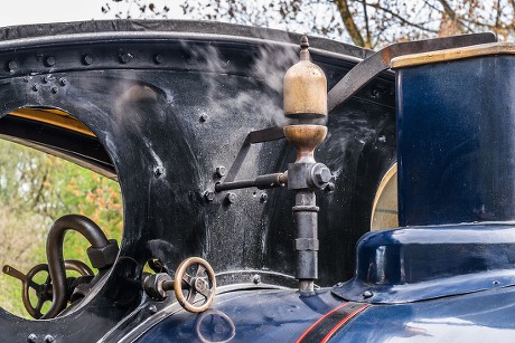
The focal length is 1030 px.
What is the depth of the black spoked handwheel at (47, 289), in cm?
335.4
